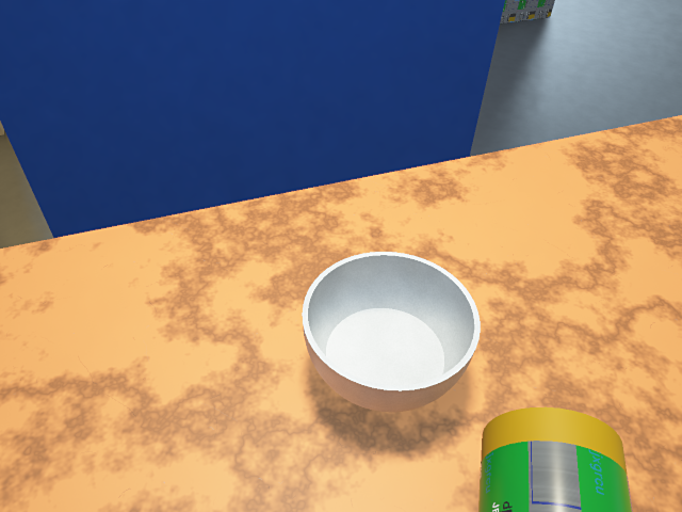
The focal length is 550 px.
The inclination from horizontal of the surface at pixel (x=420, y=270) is 87 deg.
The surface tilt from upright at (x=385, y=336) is 90 deg.
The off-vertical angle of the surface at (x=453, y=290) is 4 deg.
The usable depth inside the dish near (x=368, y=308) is 1.4 in.
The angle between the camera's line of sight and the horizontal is 45 deg.
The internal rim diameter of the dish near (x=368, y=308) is 3.3 in.
